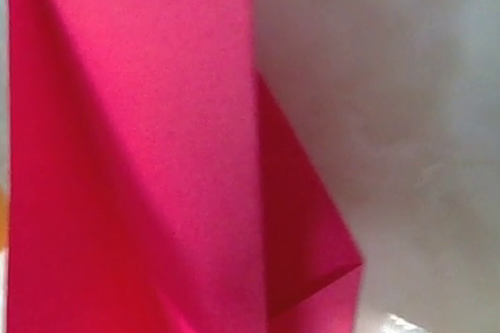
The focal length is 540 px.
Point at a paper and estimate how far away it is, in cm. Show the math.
Location: (235, 286)
Opposite edges: (10, 241), (351, 241)
Apparent size = 351 - 10 = 341 px
Actual size: about 7.0 cm
Distance = focal length * actual size / apparent size = 540 * 7.0 / 341 = 11.1 cm
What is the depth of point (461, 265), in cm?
8.2
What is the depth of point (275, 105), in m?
0.100
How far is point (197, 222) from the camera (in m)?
0.105
